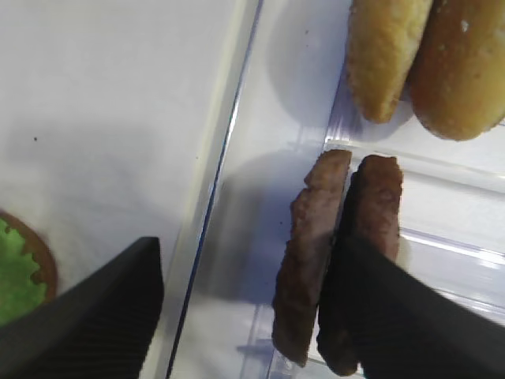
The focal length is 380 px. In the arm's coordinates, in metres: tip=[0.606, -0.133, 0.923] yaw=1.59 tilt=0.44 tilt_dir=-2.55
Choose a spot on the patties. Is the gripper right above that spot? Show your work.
Patties: at (335, 256)
Going straight down, the gripper lands at: (296, 217)
Offset right in the picture ≈ 0.025 m
Offset up in the picture ≈ -0.002 m
Picture right, in the arm's axes = (cos(yaw), sin(yaw)) = (cos(1.59), sin(1.59)) = (-0.019, 1.000)
Picture up, in the arm's axes = (-sin(yaw), cos(yaw)) = (-1.000, -0.019)
Move = offset right × picture right + offset up × picture up = 0.025 × (-0.019, 1.000) + (-0.002) × (-1.000, -0.019) = (0.002, 0.025) m
Target = tip + move = (0.606, -0.133) + (0.002, 0.025) = (0.608, -0.108) m
Length of the move = √(0.002² + 0.025²) = 0.025 m
Lined up (within 0.02 m)? 0.025 ≥ 0.02, so no
